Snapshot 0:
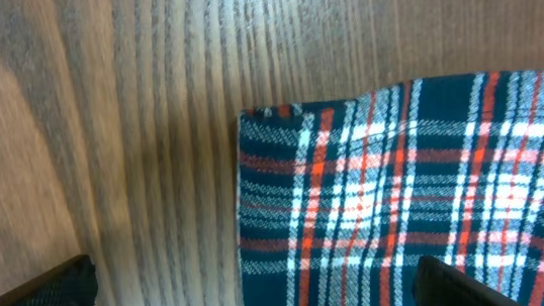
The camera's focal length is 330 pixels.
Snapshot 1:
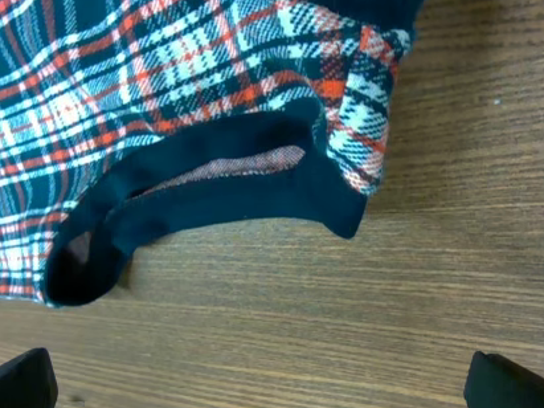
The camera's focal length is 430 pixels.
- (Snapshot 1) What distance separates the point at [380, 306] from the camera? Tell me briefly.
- 16.5 cm from the camera.
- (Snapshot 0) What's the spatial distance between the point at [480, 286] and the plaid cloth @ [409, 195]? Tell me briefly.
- Close to 6.8 cm.
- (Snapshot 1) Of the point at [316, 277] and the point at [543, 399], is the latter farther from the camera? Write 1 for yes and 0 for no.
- 0
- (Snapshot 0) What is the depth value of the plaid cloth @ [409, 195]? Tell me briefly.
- Approximately 14.1 cm.
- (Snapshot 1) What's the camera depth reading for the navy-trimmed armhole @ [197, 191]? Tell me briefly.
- Somewhere near 18.2 cm.
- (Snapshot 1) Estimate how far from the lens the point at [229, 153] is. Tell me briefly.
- Depth: 17.0 cm.
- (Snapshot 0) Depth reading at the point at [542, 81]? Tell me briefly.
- Roughly 13.5 cm.
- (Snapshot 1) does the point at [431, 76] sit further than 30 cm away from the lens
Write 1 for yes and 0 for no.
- 0
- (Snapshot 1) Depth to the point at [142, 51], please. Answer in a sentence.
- Its depth is about 15.9 cm.
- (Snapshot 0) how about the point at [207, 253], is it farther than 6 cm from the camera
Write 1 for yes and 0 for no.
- 1
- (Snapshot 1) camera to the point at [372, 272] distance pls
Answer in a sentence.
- The depth is 16.3 cm.
